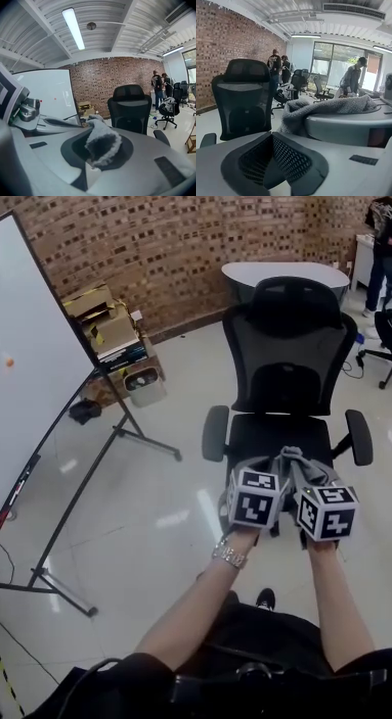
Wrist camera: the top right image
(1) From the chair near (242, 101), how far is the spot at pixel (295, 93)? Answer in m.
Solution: 1.49 meters
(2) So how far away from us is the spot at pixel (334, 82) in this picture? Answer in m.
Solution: 4.08 meters
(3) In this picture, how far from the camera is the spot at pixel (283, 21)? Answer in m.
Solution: 2.18 meters
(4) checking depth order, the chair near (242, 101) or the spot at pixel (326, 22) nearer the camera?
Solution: the chair near (242, 101)
